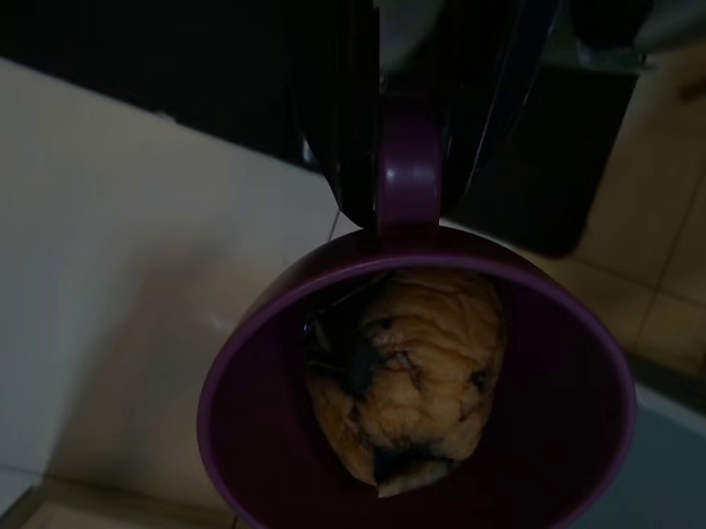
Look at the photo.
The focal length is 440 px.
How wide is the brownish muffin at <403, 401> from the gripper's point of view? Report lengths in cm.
Something like 6.4 cm.
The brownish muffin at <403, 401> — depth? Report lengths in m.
0.118 m.
